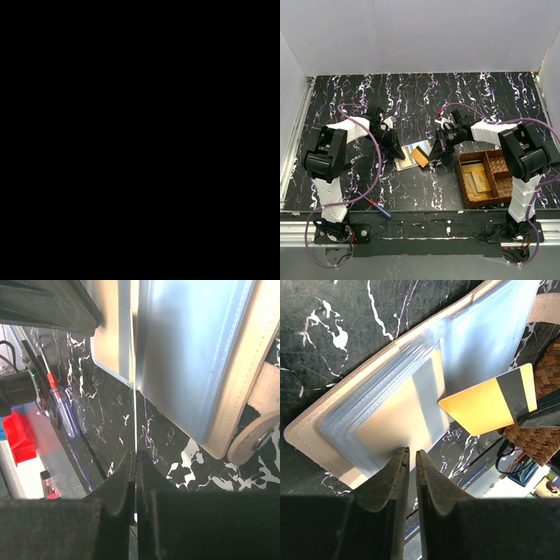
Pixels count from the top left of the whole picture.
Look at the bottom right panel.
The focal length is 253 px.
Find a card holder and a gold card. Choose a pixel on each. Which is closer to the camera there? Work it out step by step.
Card holder: at (376, 408), depth ≈ 11.2 cm
Gold card: at (481, 403), depth ≈ 16.4 cm
Comparison: 11.2 < 16.4
Answer: card holder
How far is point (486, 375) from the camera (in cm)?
18.0
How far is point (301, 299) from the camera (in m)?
0.07
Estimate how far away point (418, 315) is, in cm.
10.8
